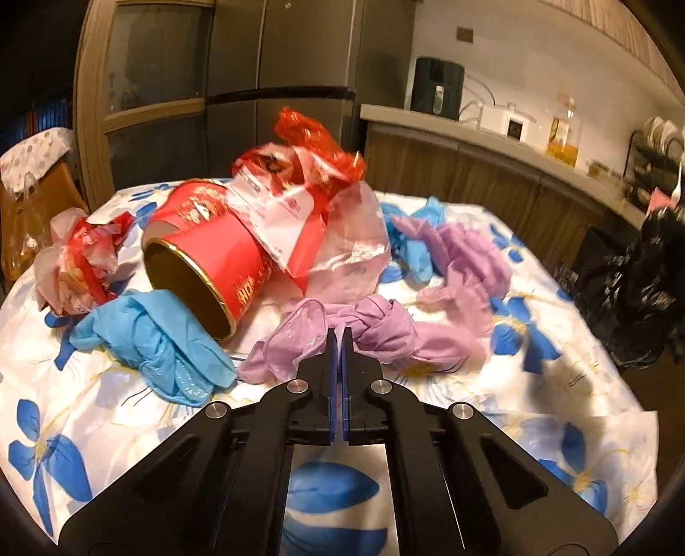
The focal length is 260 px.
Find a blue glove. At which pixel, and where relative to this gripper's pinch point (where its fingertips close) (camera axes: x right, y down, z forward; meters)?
(159, 338), offset (-0.092, -0.001, -0.023)

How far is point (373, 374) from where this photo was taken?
0.09 meters

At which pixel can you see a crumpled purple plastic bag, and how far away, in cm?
[377,332], 12.4 cm

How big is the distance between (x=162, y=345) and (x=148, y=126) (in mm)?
1155

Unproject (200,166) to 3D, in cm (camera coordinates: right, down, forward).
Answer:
(-69.2, -52.6, 108.9)

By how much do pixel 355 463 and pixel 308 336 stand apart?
6.6 cm

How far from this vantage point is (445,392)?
131mm

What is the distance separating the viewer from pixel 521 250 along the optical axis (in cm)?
33.5

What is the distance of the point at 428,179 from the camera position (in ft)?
2.61

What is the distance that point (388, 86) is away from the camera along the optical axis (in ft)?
2.88

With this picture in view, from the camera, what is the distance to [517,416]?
0.373 feet

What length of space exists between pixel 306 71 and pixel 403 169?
47.0cm

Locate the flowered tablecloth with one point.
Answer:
(129,411)

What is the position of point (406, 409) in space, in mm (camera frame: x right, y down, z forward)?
(19, 40, 67)

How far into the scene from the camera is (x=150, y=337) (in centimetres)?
10.5

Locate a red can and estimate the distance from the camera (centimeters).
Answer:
(206, 265), 11.7 centimeters

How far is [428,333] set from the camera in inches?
5.00

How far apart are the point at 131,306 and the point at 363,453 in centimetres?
14.2

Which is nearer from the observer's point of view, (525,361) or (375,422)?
(375,422)

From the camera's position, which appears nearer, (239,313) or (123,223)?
(239,313)

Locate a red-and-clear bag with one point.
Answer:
[308,214]
